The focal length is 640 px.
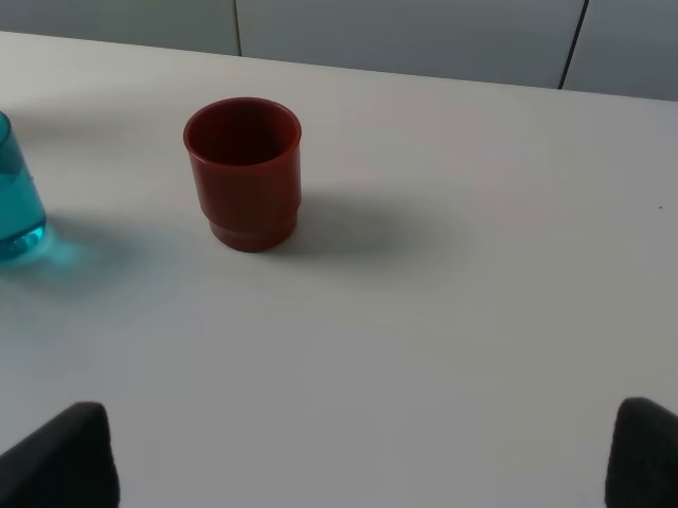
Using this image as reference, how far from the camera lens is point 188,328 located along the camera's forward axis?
1.362ft

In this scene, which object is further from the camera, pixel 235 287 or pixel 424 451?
pixel 235 287

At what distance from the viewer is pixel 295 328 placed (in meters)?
0.419

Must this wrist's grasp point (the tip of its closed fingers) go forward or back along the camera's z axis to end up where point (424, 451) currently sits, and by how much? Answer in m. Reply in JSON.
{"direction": "forward", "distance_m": 0.253}

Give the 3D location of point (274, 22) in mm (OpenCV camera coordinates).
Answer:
(-74, -258, 721)

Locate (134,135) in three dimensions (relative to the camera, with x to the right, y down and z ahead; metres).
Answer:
(-0.170, -0.098, 0.532)

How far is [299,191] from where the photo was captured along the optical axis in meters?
0.452

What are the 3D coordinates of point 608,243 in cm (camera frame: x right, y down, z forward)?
(19.8, -0.8, 48.1)

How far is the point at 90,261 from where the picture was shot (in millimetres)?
447

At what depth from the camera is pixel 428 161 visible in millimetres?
529

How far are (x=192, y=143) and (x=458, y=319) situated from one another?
20.7 centimetres

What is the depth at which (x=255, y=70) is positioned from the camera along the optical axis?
0.597m

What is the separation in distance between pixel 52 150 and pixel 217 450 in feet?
0.959

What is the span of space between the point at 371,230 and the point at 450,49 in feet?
1.082

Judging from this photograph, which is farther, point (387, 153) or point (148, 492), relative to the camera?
point (387, 153)

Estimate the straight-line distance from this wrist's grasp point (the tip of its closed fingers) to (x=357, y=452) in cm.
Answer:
26.3

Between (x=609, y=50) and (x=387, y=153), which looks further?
(x=609, y=50)

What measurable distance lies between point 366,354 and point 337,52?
442mm

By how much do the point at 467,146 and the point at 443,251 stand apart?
12.0 cm

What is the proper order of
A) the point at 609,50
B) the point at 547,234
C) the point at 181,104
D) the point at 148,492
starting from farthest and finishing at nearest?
the point at 609,50 > the point at 181,104 > the point at 547,234 > the point at 148,492

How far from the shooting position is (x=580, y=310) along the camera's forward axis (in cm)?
44.2

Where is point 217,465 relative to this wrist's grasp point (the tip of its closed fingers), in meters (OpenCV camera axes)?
(-0.071, 0.087, 0.241)

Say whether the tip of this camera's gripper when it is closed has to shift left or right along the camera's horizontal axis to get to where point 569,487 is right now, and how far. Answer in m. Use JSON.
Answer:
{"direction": "right", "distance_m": 0.125}

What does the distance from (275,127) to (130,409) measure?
204mm

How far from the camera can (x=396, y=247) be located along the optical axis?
468 millimetres

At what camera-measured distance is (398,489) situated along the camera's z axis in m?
0.359

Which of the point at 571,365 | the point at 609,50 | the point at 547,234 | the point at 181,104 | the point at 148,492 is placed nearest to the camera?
the point at 148,492
